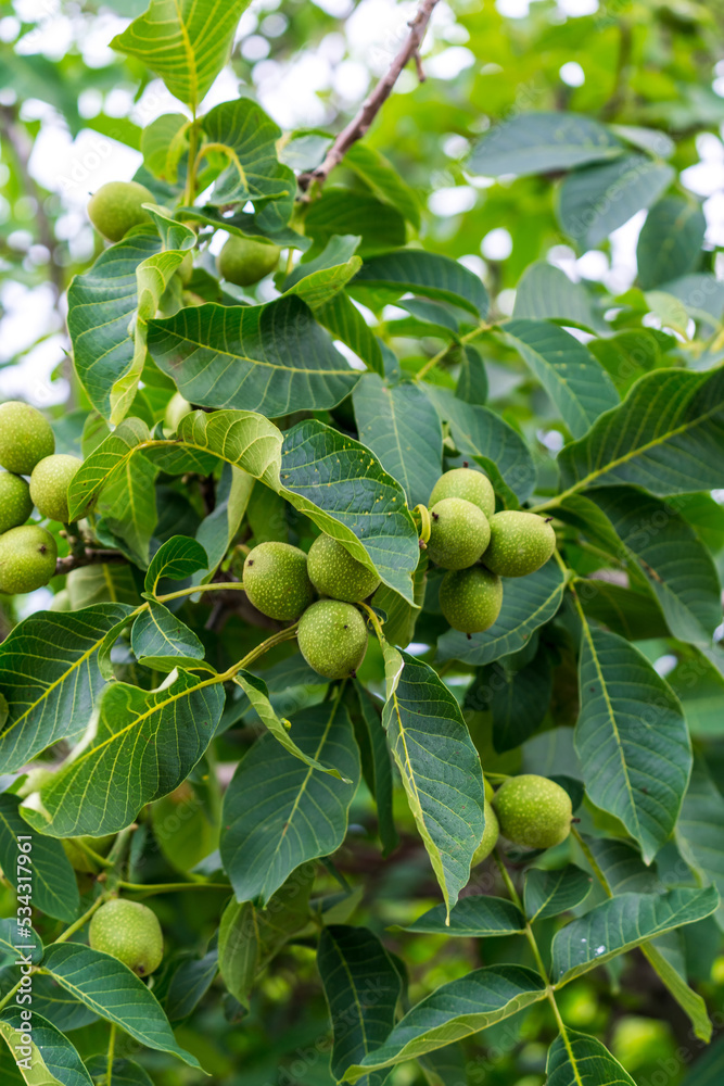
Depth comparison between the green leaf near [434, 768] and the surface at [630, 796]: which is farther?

The surface at [630, 796].

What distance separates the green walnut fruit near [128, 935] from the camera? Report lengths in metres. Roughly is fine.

0.69 metres.

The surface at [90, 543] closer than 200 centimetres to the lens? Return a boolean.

True

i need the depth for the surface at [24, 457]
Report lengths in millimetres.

707 millimetres.

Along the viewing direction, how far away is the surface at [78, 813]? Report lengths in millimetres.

611 millimetres.

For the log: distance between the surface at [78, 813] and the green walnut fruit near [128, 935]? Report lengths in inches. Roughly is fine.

5 inches.

